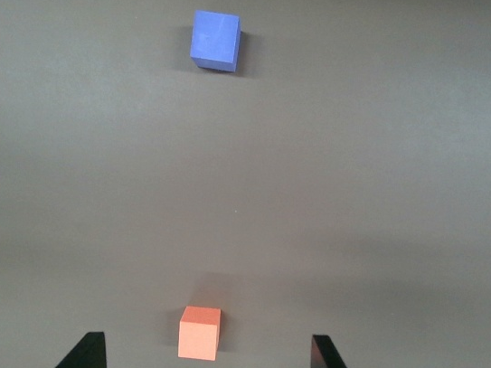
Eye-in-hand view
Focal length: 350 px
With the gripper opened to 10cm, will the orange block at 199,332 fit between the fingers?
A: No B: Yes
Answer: B
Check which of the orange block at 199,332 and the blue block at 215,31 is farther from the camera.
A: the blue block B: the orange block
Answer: B
